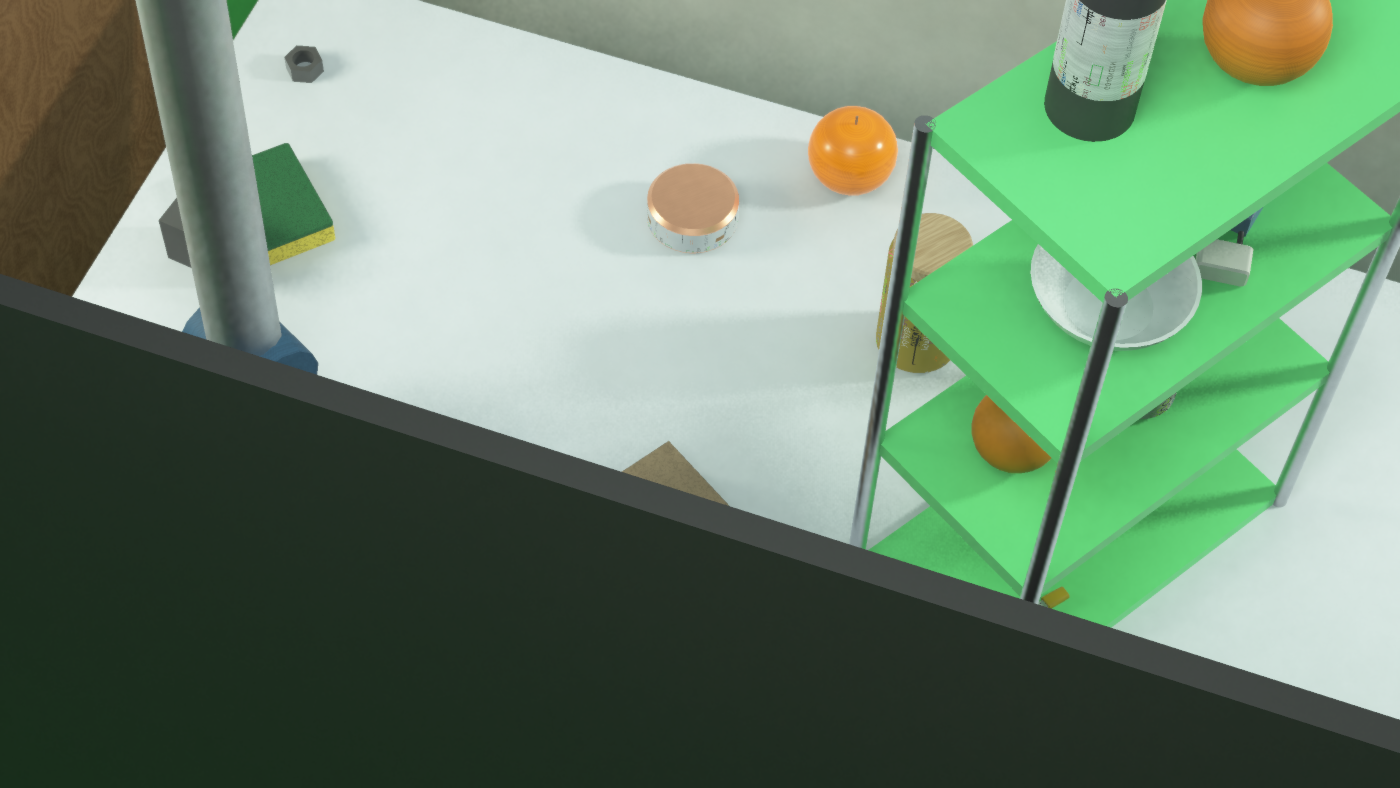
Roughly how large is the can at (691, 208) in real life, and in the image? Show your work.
Real size: about 8.4 cm
Edges: (647, 208), (738, 208)
Size in the image = 738 - 647 = 91 px
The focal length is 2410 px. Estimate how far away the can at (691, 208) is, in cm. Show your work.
Distance from the camera = focal length * real size / size in the image = 2410 * 8.4 / 91 = 222.5 cm
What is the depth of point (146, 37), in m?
1.67
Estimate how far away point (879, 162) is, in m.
2.22
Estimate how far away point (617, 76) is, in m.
2.35
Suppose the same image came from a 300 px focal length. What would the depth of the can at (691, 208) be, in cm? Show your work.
Distance from the camera = focal length * real size / size in the image = 300 * 8.4 / 91 = 27.7 cm
